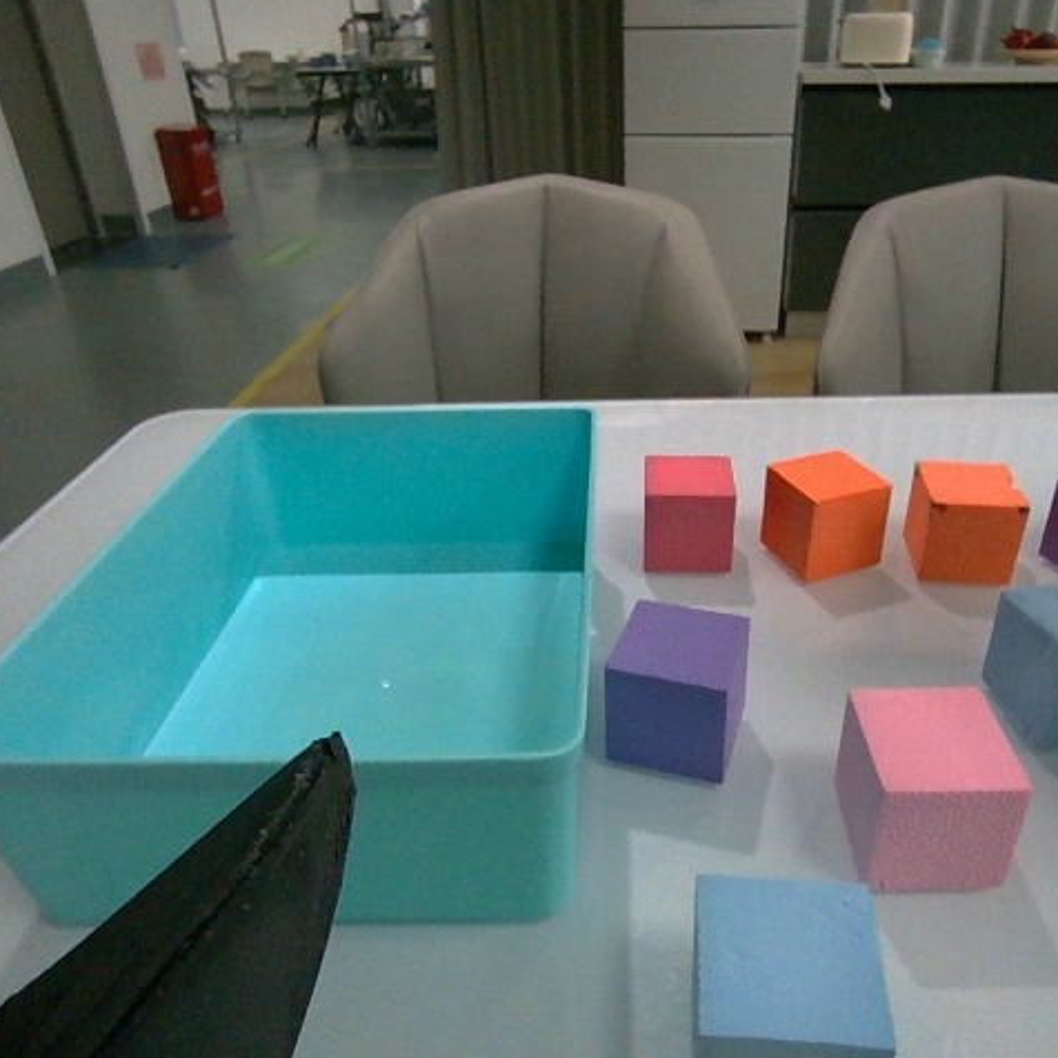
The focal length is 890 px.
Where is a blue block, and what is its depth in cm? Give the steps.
Pixel: (790, 979)
Edges: (696, 965), (881, 965)
Size in the image = 881 - 696 = 185 px
True size ≈ 5.9 cm
Depth = focal length * true size / size in the image = 890 * 5.9 / 185 = 28.4 cm
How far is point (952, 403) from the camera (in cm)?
86.2
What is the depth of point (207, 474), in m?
0.53
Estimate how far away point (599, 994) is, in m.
0.34
